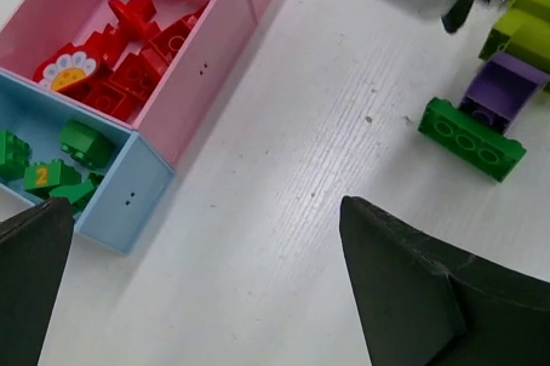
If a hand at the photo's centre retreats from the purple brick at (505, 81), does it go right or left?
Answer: Left.
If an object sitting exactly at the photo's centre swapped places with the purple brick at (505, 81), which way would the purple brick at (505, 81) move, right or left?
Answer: Left.
